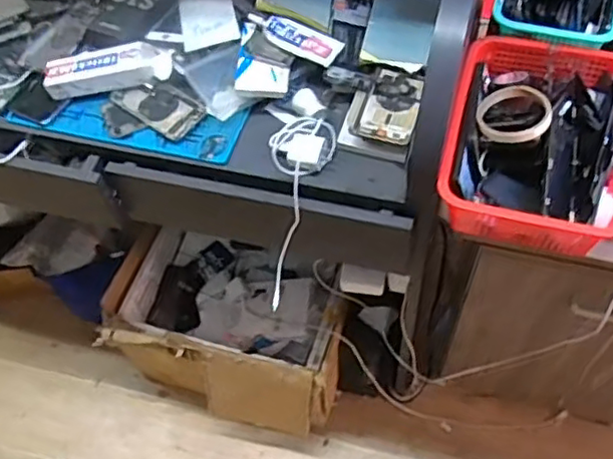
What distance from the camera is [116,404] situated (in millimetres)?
1469

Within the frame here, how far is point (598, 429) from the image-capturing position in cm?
134.1

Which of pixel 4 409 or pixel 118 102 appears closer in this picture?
pixel 118 102

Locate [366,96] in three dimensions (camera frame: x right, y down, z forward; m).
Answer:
(0.081, -0.179, 0.849)

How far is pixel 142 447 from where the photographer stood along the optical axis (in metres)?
1.422

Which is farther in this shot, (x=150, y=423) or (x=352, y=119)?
(x=150, y=423)

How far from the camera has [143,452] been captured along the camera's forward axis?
141.8cm

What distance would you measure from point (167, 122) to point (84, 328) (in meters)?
0.903

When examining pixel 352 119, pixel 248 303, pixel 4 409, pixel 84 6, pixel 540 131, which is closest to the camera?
pixel 540 131

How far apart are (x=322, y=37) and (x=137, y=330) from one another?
697 mm

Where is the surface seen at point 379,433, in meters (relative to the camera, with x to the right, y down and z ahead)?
(0.159, 0.444, 1.371)

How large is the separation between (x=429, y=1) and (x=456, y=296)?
0.859 meters

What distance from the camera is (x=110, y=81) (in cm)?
91.2

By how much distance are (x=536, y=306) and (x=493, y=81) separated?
35.0 cm

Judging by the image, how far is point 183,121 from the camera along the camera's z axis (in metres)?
0.888

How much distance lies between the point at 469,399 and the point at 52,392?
0.965 m

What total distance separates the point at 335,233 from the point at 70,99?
44.0cm

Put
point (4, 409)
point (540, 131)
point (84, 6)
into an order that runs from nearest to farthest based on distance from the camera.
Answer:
point (540, 131), point (84, 6), point (4, 409)

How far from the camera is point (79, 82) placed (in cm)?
90.7

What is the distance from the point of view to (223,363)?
1191 millimetres

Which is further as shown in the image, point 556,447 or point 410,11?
point 556,447

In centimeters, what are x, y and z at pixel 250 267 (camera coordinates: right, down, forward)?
(-12.5, 8.3, 140.0)

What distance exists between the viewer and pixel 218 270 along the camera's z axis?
1397mm
